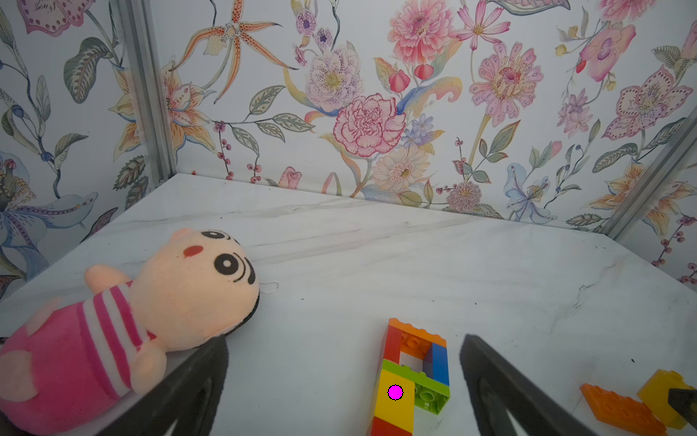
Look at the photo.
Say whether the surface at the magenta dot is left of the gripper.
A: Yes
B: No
B
